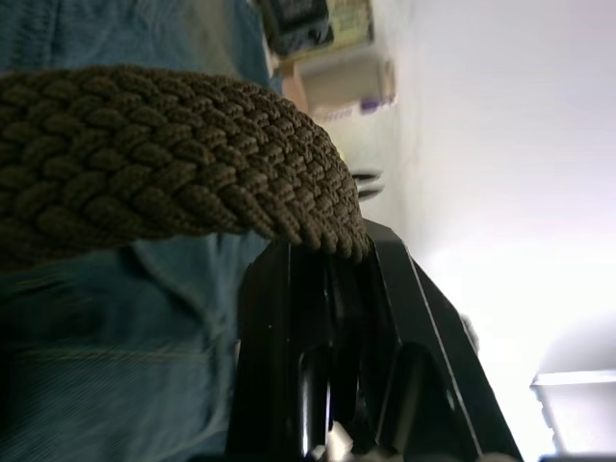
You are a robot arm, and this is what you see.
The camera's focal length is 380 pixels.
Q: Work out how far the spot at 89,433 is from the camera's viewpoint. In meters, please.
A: Approximately 0.133 m.
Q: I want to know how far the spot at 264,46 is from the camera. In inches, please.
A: Close to 18.0 in.
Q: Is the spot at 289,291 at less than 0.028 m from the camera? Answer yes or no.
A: No.
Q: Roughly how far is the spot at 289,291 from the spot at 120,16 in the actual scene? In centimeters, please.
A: Roughly 21.2 cm.
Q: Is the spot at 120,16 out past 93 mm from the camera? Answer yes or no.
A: Yes.
